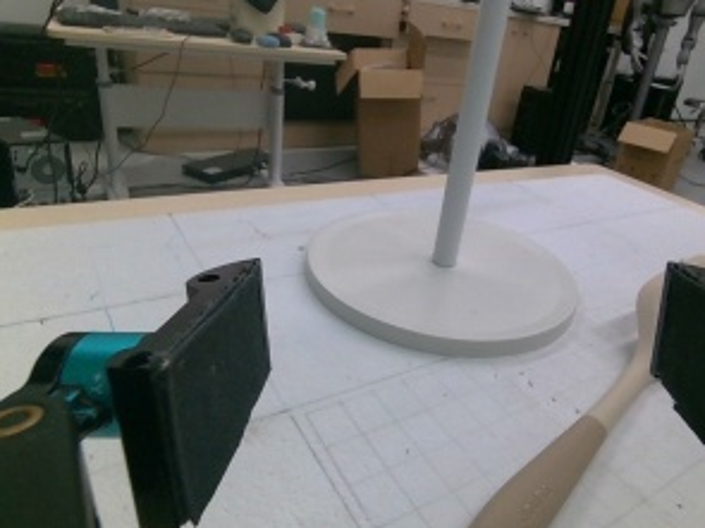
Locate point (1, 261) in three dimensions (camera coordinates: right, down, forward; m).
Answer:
(-0.234, -0.002, 0.375)

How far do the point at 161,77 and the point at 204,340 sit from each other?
2534 millimetres

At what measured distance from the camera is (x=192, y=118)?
2.015 m

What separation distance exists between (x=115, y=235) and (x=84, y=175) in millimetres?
1975

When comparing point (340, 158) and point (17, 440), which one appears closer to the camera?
point (17, 440)

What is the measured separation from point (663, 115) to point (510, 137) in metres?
1.210

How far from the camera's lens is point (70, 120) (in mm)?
2525

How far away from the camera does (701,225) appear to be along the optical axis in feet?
1.863

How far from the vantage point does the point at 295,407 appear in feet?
0.888

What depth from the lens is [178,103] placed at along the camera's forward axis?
6.457ft

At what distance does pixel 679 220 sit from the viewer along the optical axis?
577 mm

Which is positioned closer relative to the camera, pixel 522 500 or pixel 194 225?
pixel 522 500

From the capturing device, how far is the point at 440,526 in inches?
8.42

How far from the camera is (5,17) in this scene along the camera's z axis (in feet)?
8.111

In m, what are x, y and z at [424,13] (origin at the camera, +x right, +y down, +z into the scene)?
(0.397, -1.374, 2.806)

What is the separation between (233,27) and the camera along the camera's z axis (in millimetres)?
1702

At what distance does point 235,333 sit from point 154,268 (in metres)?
0.315

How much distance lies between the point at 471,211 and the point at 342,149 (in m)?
2.478

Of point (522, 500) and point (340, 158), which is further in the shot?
point (340, 158)

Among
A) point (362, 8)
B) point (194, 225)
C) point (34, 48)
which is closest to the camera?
point (194, 225)

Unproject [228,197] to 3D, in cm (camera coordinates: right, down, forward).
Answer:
(-11.7, -6.4, 51.3)

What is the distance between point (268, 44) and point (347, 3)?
1263mm

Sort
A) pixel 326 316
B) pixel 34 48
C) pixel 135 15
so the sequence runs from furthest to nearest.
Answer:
pixel 34 48
pixel 135 15
pixel 326 316
